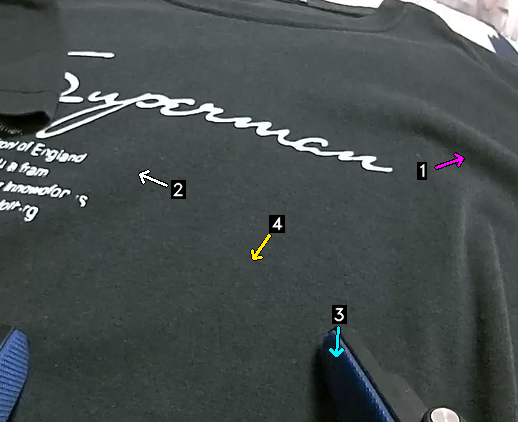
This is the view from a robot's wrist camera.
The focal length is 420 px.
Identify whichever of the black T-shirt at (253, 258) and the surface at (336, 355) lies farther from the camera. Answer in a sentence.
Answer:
Seen from the camera, of the black T-shirt at (253, 258) and the surface at (336, 355) the further one is the black T-shirt at (253, 258).
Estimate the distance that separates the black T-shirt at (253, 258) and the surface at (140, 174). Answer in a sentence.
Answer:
The distance from the black T-shirt at (253, 258) to the surface at (140, 174) is 5.1cm.
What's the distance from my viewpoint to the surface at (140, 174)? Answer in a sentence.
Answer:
The surface at (140, 174) sits 14.7cm from the camera.
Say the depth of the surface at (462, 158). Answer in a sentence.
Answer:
Looking through the camera, the surface at (462, 158) is about 18.1cm away.
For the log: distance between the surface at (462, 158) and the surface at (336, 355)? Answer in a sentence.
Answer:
The real-world distance between the surface at (462, 158) and the surface at (336, 355) is approximately 12.3cm.
